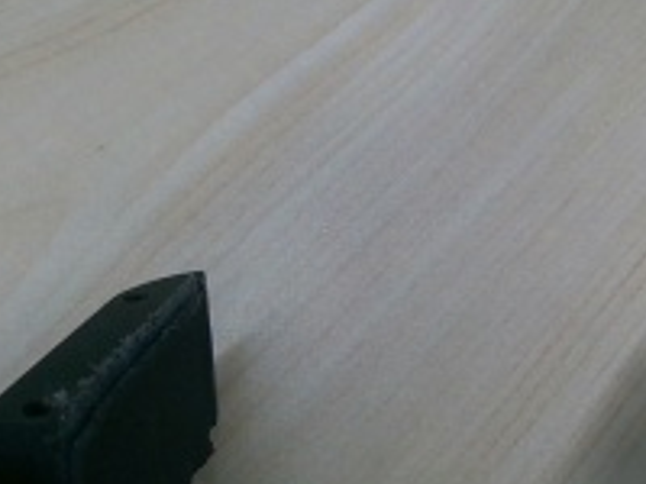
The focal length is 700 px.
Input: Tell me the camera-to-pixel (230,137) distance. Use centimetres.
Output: 12.7 cm from the camera.
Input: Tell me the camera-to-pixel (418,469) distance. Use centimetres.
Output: 10.0 cm from the camera.
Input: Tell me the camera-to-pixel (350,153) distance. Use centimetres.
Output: 12.4 cm from the camera.
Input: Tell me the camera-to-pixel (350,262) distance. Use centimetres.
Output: 11.5 cm from the camera.
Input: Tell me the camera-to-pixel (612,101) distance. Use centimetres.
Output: 12.6 cm from the camera.
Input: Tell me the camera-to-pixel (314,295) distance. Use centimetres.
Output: 11.3 cm from the camera.
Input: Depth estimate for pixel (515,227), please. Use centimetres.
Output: I'd say 11.6 cm.
